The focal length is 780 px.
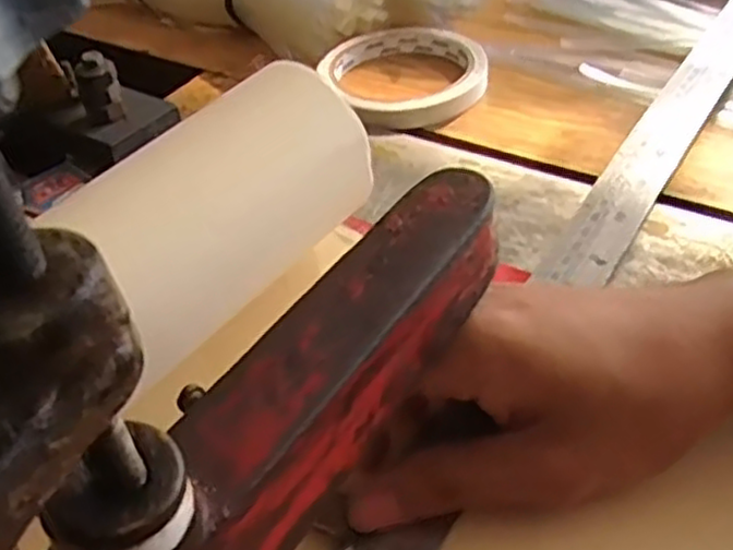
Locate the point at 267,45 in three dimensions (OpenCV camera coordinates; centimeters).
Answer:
(-6.2, -14.4, 49.0)

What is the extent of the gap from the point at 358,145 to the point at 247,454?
16.4 cm

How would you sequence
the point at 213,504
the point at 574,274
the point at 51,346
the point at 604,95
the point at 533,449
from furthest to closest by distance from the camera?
the point at 604,95
the point at 574,274
the point at 533,449
the point at 213,504
the point at 51,346

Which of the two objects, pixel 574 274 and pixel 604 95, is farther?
pixel 604 95

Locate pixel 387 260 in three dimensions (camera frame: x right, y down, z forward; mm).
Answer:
(5, -4, 193)

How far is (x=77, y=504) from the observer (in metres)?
0.124

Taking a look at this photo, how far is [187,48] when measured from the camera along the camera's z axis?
50.8 centimetres

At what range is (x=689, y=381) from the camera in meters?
0.219

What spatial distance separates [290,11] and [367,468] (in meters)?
0.302

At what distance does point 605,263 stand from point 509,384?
12.0 centimetres

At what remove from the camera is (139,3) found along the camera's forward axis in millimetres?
541

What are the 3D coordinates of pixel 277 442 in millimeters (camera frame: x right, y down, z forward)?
(-18, 33, 154)

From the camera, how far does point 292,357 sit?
0.171m

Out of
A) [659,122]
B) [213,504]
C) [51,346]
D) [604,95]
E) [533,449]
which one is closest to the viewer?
[51,346]

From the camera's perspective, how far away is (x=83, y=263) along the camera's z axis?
10.0 centimetres

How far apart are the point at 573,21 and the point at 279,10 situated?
0.594ft

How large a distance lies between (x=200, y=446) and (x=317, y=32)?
0.352 m

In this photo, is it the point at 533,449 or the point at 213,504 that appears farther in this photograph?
the point at 533,449

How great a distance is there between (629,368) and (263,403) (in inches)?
4.27

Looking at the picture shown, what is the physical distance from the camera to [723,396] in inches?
8.78

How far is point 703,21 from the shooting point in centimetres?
47.0

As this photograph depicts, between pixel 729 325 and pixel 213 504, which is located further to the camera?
pixel 729 325

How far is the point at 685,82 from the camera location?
1.327ft
